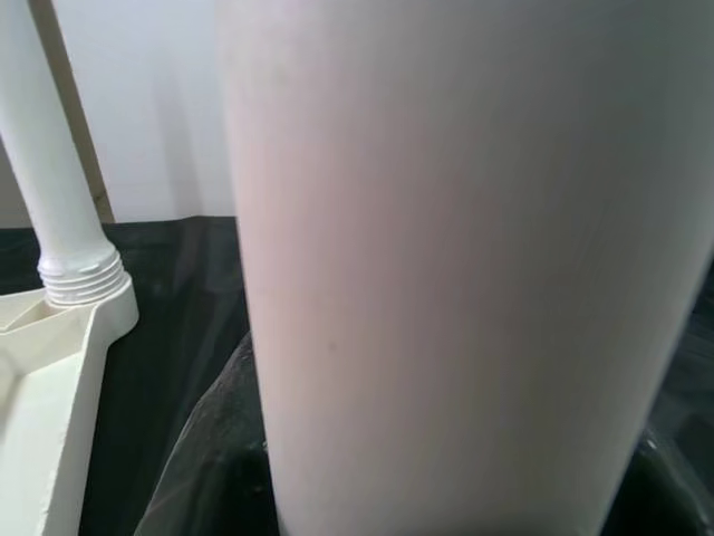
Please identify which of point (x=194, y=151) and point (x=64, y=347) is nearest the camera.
point (x=64, y=347)
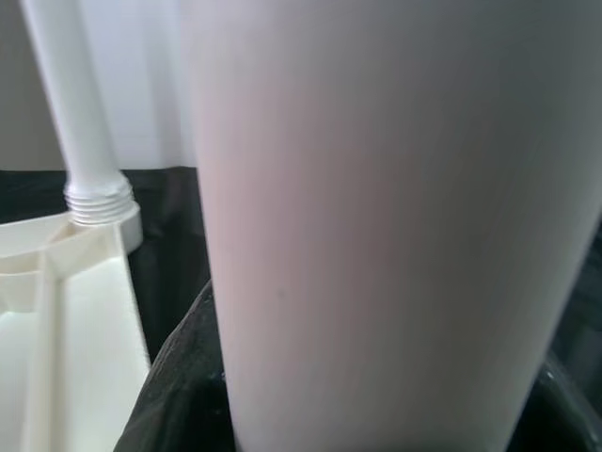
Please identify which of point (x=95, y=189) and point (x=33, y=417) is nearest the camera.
point (x=33, y=417)
